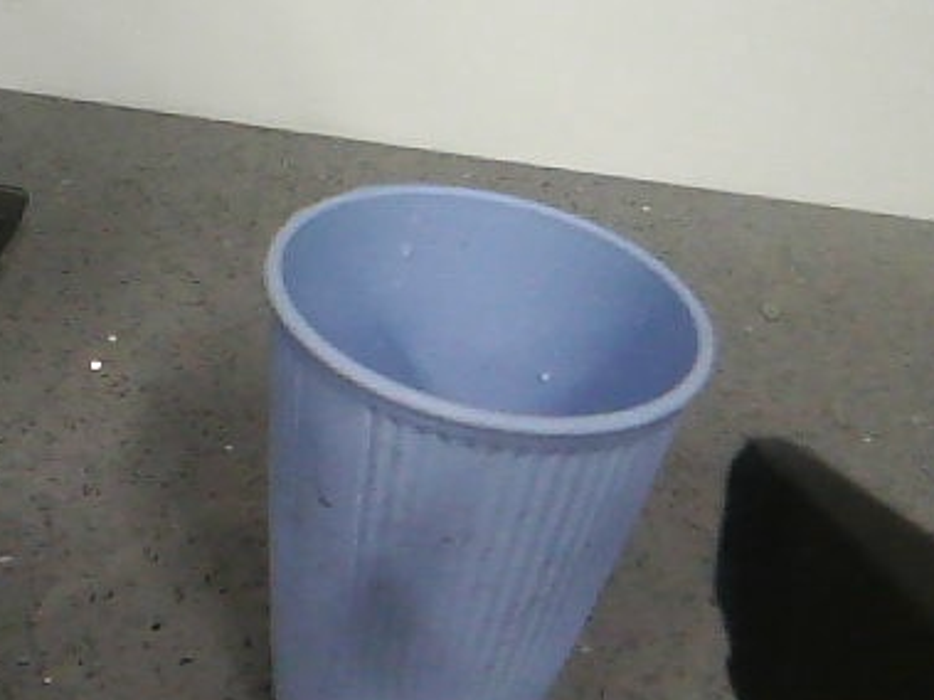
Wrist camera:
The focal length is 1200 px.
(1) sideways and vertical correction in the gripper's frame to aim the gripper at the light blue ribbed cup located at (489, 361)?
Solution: Right 0.033 m, down 0.054 m
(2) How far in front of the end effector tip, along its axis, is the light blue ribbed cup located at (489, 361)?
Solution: 0.138 m
